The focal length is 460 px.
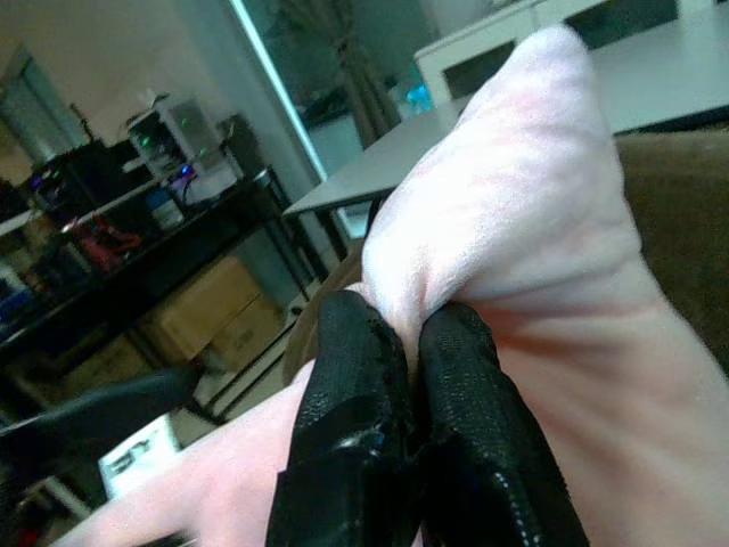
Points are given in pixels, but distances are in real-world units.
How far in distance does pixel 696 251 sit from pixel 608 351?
42.2 centimetres

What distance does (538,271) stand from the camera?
0.099 metres

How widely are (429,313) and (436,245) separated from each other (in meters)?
0.014

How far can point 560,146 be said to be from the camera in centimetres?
10.5

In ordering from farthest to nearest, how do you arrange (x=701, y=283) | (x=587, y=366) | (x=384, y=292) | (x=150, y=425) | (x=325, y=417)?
(x=701, y=283), (x=150, y=425), (x=587, y=366), (x=384, y=292), (x=325, y=417)

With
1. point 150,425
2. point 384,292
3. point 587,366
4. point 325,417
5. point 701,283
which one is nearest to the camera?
point 325,417

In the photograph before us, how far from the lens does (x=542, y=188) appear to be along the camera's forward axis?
0.324 feet

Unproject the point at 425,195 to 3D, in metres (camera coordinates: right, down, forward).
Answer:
(0.014, -0.017, 0.104)

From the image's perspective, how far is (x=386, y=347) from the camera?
7.1 centimetres

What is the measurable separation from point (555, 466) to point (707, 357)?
0.315 ft

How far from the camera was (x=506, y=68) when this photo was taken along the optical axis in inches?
5.01

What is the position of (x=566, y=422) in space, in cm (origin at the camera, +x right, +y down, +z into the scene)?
(5.3, 4.0, 12.0)

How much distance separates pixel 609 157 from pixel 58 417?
0.645 feet

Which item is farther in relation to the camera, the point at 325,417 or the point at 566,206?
the point at 566,206

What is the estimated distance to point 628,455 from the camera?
0.392ft

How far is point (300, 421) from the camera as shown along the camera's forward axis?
6.4cm

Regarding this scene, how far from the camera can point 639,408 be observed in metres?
0.119

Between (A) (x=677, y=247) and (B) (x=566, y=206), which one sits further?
(A) (x=677, y=247)

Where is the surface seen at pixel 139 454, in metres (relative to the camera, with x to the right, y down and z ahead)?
(-0.073, 0.060, 0.148)

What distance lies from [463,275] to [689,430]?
0.272ft

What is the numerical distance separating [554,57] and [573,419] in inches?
3.72

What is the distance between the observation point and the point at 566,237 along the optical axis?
10.3 centimetres

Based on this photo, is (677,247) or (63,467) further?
(677,247)
